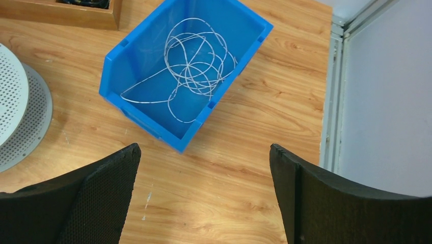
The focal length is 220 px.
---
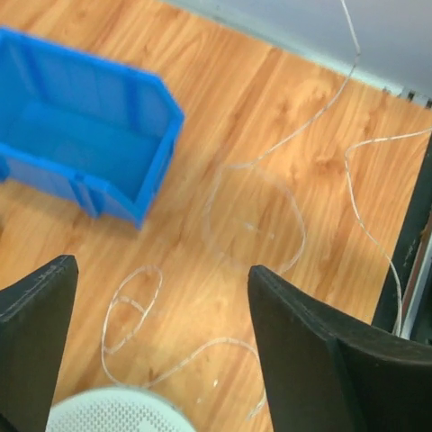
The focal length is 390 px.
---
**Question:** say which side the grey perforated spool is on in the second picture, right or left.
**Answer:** left

